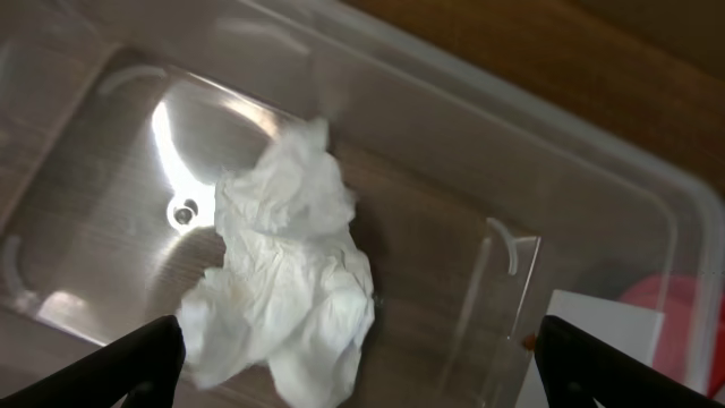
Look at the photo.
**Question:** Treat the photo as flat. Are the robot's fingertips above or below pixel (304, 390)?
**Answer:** above

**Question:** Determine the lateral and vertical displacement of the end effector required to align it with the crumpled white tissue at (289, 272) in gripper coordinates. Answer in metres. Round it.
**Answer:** 0.03 metres to the left, 0.03 metres down

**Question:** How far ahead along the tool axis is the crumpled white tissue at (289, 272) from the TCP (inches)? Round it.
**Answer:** ~3 inches

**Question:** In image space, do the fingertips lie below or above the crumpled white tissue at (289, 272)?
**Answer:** below

